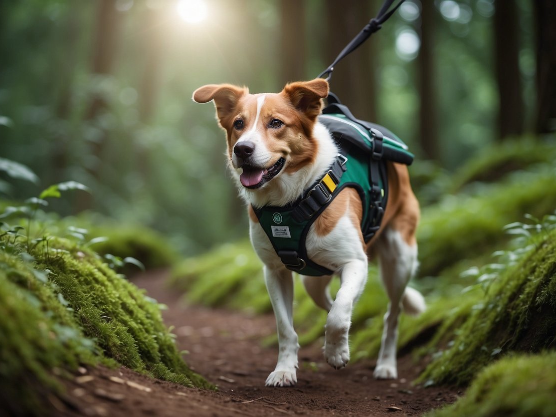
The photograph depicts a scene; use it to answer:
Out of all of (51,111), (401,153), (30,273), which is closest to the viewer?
(30,273)

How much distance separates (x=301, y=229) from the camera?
3.81 meters

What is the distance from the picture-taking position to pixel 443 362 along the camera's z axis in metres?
4.17

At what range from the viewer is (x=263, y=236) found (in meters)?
4.00

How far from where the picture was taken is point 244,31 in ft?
65.1

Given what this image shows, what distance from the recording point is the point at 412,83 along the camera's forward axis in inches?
1053

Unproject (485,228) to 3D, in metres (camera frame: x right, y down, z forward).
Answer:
(2.68, 0.26, 6.92)

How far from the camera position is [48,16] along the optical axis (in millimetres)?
21395

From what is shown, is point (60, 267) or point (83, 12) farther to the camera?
point (83, 12)

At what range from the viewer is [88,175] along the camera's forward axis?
1295cm

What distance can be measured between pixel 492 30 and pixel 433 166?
6.78 metres

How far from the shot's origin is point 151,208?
56.2ft

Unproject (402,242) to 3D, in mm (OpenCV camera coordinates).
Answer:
(1131, 312, 4859)

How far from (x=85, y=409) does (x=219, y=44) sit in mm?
20597

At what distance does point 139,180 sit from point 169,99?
13.8m

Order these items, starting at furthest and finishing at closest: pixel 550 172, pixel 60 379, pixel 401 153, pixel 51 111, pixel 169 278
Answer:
pixel 51 111
pixel 169 278
pixel 550 172
pixel 401 153
pixel 60 379

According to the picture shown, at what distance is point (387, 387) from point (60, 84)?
2094cm

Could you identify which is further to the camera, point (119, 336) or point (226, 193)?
point (226, 193)

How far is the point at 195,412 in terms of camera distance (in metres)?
2.38

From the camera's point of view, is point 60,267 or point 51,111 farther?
point 51,111

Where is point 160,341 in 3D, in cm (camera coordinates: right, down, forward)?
(-84, 94, 377)

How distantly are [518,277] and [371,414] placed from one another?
155cm

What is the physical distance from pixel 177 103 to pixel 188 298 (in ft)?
65.6
